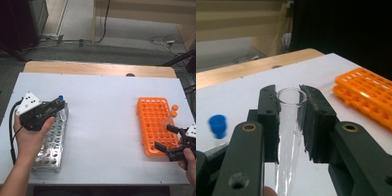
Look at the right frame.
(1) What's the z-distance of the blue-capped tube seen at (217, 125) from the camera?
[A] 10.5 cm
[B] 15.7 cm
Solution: B
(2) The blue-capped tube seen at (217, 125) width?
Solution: 1.4 cm
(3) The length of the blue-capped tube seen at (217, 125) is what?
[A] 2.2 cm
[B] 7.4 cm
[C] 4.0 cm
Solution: A
